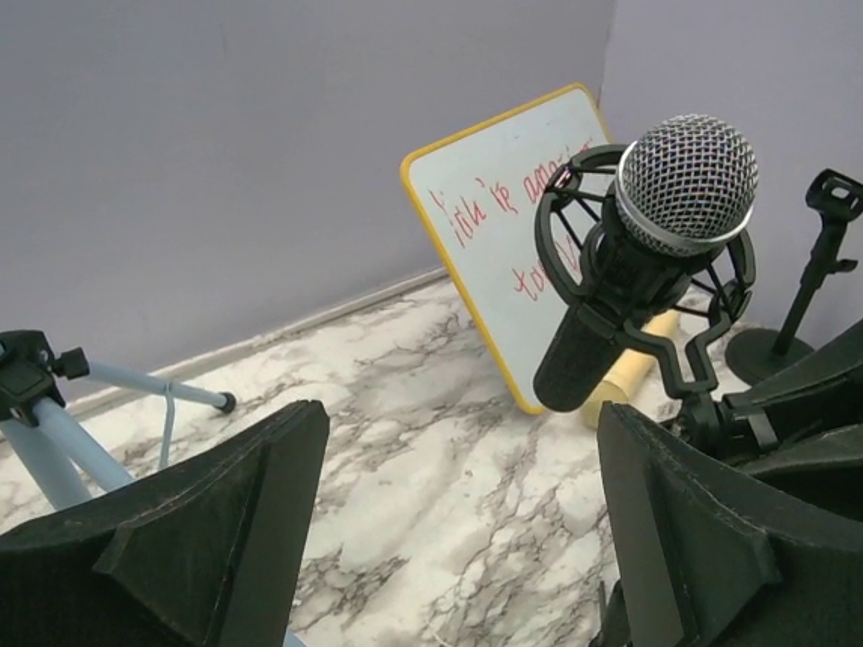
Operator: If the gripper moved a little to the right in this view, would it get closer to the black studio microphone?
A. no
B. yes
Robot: B
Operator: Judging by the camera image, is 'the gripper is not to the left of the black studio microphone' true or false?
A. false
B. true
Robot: A
